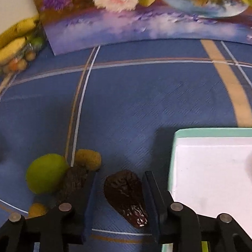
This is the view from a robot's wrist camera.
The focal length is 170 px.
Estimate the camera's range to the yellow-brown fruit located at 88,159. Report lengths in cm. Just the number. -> 16.1
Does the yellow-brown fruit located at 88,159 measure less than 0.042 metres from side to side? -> yes
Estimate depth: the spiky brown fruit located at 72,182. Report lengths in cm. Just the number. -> 14.3
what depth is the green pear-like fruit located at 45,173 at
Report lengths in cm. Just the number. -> 14.9
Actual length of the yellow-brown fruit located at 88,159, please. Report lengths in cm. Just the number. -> 2.8
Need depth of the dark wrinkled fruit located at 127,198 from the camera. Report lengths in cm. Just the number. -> 13.2
